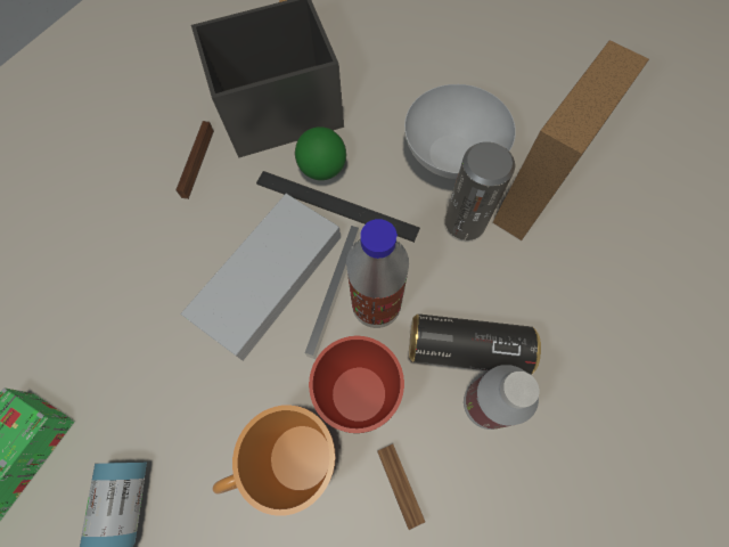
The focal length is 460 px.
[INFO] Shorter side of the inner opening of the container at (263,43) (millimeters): 112
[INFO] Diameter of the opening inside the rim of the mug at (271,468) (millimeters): 78
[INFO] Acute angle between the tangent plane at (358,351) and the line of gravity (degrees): 7
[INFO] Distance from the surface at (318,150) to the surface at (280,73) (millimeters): 198
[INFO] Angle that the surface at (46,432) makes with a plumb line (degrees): 0
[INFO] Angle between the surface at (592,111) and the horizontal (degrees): 0
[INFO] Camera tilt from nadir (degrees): 22
